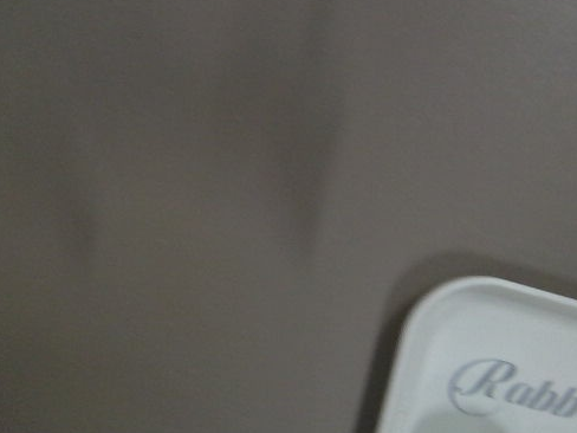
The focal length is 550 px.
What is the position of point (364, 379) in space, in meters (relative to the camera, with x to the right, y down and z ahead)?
(0.034, 0.073, 0.248)

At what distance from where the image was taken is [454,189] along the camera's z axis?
0.796ft

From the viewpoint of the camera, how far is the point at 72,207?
0.237m

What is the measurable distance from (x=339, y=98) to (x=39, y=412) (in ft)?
0.632

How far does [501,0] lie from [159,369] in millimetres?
219

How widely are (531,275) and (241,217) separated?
0.131 meters

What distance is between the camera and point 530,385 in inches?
9.80

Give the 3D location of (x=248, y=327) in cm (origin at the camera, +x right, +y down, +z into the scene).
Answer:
(-1.8, 4.9, 24.4)

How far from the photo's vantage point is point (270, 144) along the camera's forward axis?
238 millimetres

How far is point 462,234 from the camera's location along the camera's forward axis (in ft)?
0.801

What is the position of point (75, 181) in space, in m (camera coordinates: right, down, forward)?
(-0.092, -0.015, 0.236)

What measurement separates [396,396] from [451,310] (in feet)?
0.147

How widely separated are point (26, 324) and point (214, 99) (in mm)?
129

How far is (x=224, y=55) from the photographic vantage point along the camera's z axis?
0.234m

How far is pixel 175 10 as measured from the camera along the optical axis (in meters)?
0.232

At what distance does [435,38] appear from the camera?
23.7 centimetres

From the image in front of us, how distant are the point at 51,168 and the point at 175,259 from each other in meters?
0.066

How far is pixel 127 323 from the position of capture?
24.2 centimetres
